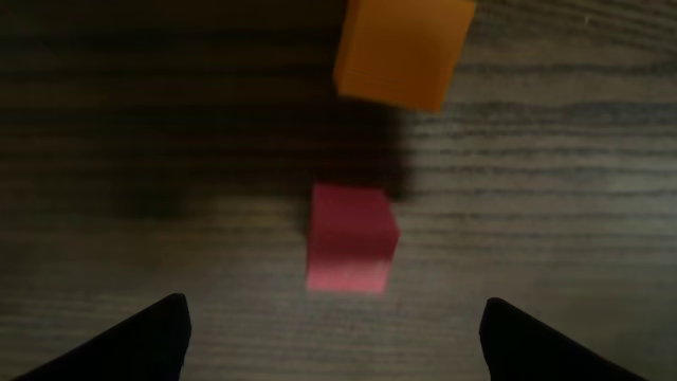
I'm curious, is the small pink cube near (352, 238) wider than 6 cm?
No

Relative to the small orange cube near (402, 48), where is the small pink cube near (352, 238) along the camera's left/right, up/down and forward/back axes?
Left 1.0 cm; down 4.6 cm; forward 2.2 cm

